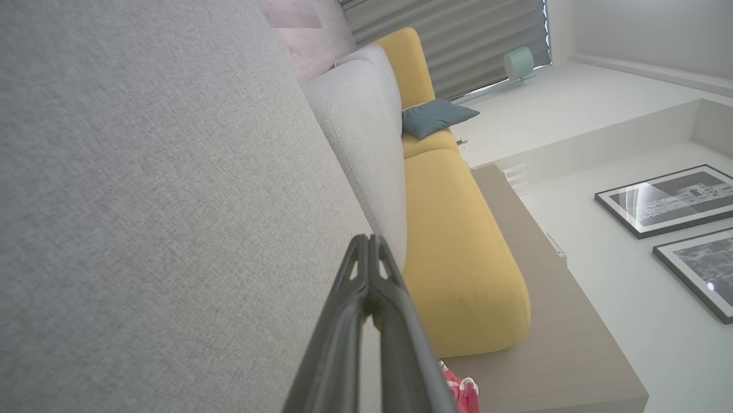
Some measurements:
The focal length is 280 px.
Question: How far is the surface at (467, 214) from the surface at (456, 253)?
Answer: Roughly 217 mm.

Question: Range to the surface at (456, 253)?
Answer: 925 mm or so.

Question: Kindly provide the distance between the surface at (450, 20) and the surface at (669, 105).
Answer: Close to 2300 mm.

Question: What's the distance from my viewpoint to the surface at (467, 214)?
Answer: About 1074 mm.

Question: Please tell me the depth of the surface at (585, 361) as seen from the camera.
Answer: Approximately 807 mm.

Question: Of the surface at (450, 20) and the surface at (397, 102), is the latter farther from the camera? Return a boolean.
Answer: false

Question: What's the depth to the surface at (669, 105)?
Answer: About 1656 mm from the camera.

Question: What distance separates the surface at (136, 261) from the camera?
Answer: About 135 mm.

